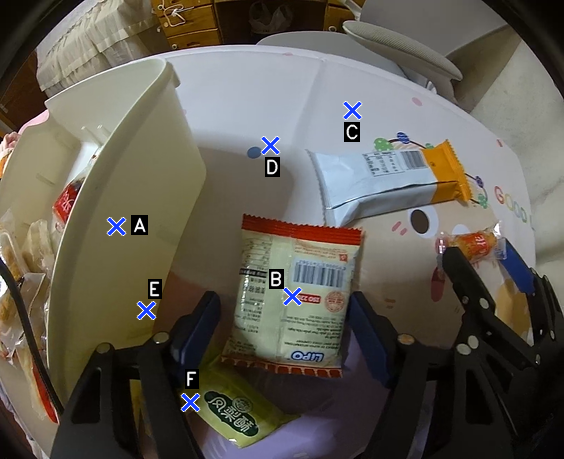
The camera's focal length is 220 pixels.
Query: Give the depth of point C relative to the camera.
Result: 15.3 centimeters
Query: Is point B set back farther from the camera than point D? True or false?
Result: false
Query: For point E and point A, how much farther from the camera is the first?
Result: 3.8 centimeters
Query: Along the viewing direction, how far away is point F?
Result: 9.4 centimeters
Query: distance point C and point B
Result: 15.5 centimeters
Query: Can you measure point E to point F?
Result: 6.2 centimeters
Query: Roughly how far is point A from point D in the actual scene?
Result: 11.5 centimeters
